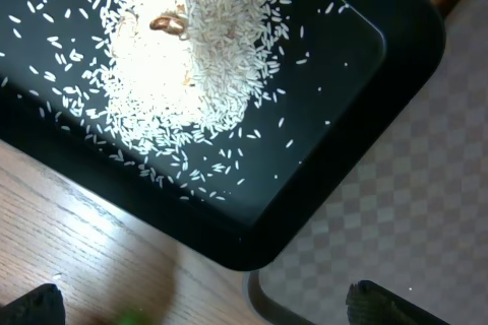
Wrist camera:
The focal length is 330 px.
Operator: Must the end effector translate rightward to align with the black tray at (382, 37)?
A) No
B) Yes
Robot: B
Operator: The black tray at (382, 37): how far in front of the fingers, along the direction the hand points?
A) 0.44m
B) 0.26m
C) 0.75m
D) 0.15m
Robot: D
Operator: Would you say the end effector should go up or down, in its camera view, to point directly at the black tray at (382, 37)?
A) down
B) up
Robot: B
